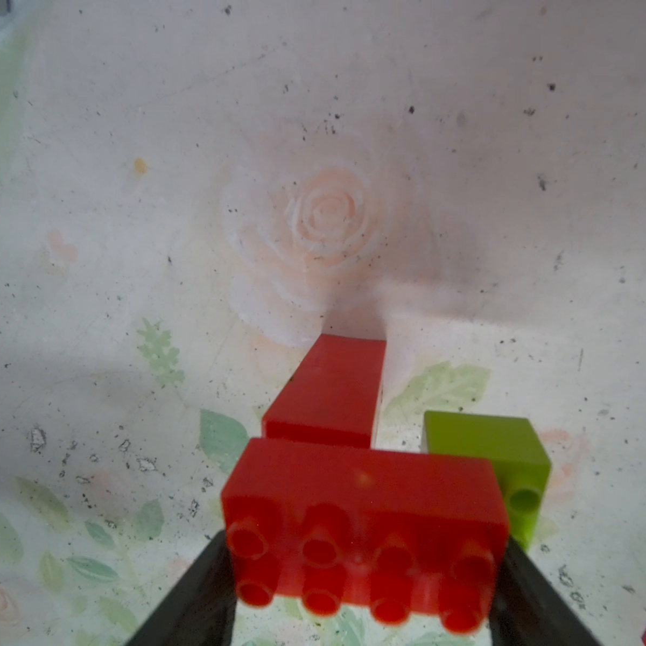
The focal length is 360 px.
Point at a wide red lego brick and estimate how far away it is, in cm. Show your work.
Position in the image: (380, 530)
Edges: (225, 522), (504, 549)
Apparent size = √((504 − 225)² + (549 − 522)²) = 280 px
Real size ≈ 6.2 cm
Depth = focal length × real size ÷ apparent size = 360 × 6.2 ÷ 280 = 8.0 cm
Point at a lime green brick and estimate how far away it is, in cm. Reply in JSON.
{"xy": [517, 440], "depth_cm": 10.8}
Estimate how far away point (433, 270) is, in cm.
16.1
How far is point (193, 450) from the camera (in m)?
0.206
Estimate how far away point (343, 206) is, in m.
0.158
